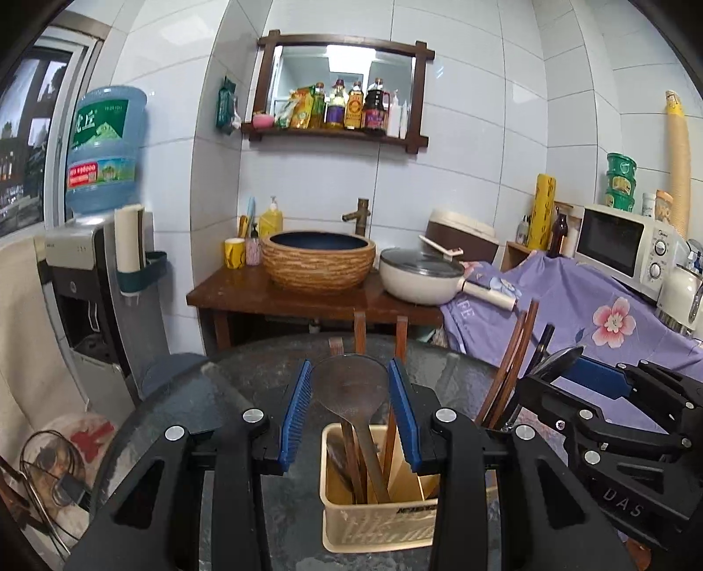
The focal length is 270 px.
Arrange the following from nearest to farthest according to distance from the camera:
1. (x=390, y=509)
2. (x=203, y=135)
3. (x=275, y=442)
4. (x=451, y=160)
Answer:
(x=275, y=442), (x=390, y=509), (x=203, y=135), (x=451, y=160)

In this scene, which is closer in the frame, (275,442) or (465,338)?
(275,442)

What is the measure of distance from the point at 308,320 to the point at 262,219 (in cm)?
45.6

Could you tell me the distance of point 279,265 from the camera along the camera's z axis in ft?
2.525

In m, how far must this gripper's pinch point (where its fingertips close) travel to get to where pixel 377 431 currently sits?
0.094

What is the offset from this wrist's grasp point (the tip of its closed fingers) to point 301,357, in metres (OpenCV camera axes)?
(-0.099, 0.090, 0.395)

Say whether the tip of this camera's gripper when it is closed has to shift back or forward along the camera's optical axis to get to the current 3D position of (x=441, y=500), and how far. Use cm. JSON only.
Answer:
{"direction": "back", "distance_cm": 8.1}

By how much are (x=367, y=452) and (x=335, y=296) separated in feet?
2.364

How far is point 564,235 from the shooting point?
0.830 m

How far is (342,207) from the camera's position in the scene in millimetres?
1108

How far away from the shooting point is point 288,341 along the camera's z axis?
577mm

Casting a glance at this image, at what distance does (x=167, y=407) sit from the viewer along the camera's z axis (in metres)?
0.333

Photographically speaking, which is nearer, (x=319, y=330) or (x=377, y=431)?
(x=377, y=431)

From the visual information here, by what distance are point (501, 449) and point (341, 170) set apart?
1.143m

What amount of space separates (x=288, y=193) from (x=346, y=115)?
0.414 m

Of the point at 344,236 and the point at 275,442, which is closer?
the point at 275,442

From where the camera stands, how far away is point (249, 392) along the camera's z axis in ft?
1.347

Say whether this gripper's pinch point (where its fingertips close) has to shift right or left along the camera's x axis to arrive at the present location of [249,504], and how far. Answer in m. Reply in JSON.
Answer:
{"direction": "left", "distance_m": 0.023}

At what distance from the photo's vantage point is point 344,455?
18.4 centimetres

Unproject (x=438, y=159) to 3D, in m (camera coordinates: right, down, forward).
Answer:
(0.386, -0.598, 1.037)

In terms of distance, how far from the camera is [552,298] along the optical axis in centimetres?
77.3

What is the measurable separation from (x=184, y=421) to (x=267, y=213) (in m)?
0.897

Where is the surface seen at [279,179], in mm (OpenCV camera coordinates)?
(-305, -493, 1050)

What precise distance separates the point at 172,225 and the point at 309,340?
1.950 feet

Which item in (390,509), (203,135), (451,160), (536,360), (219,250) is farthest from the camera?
(451,160)

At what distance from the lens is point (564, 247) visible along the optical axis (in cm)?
84.3

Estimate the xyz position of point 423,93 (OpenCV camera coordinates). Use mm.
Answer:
(317, -881, 901)
